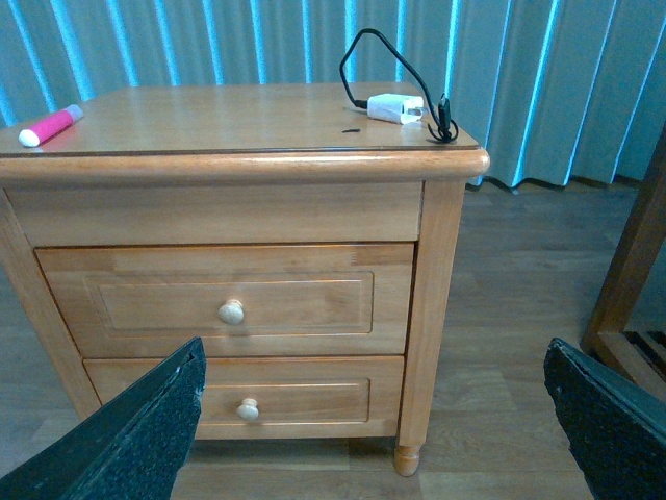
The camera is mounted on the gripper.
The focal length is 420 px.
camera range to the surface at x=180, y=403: 8.5 cm
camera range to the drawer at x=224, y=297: 43.5 cm
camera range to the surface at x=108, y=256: 40.8 cm
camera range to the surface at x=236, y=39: 126.5 cm
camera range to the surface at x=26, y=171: 34.9 cm
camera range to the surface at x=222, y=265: 41.4 cm
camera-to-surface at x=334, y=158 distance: 35.0 cm
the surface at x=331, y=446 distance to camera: 66.4 cm
